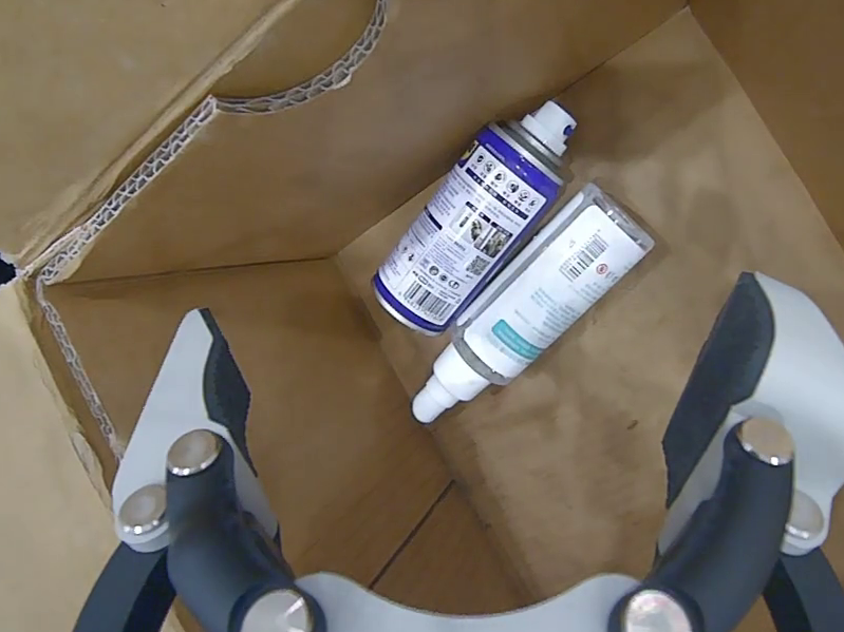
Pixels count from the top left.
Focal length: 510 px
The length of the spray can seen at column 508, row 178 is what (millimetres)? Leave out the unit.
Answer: 118
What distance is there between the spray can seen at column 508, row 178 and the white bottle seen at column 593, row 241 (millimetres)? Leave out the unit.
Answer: 43
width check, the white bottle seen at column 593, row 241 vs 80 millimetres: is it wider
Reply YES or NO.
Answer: NO
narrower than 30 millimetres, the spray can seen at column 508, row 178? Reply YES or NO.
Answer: NO
